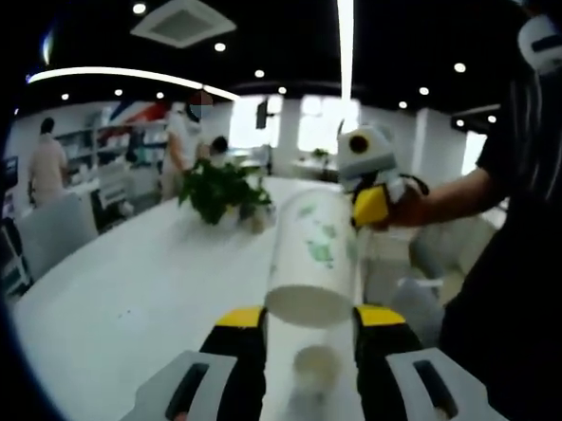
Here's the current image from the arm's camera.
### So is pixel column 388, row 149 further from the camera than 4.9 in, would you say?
yes

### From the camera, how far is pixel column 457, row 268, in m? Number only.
1.611

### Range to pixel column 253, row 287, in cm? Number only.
53.9

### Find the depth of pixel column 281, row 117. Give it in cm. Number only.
498.2

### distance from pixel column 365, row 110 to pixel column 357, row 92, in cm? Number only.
53.0

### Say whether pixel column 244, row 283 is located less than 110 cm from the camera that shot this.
yes

